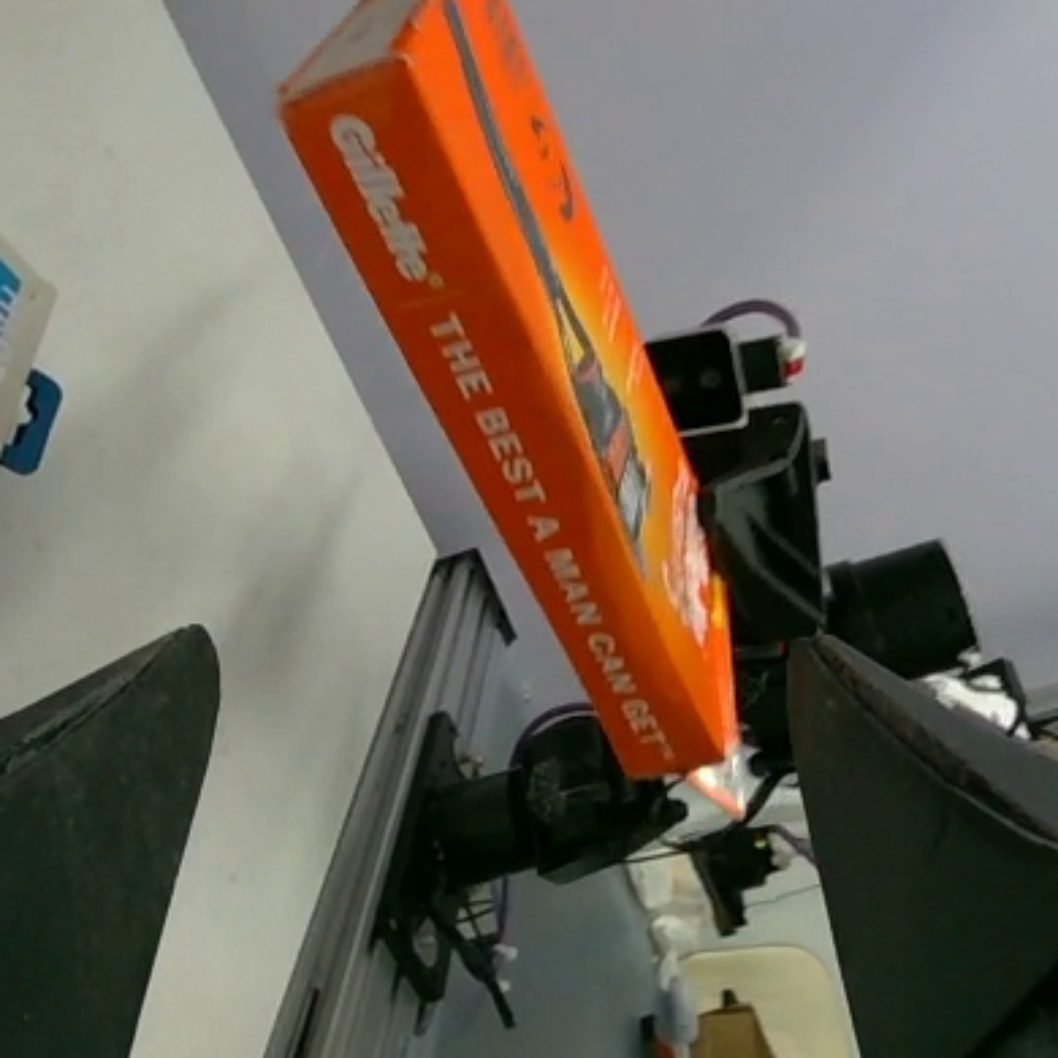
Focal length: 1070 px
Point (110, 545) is 0.0 inches above the table.
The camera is 10.6 inches above the table.
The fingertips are 9.0 inches off the table.
